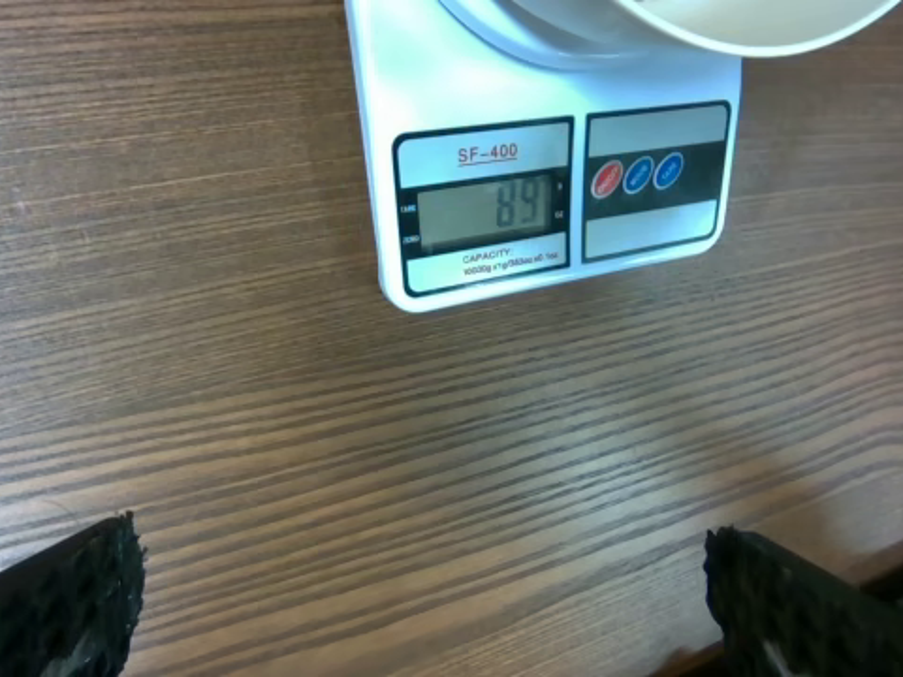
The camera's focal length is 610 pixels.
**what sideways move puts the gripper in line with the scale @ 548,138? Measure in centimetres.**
Right 3.9 cm

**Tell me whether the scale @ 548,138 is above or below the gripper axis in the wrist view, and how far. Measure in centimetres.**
Up 4.1 cm

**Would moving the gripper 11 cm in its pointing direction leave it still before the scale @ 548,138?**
Yes

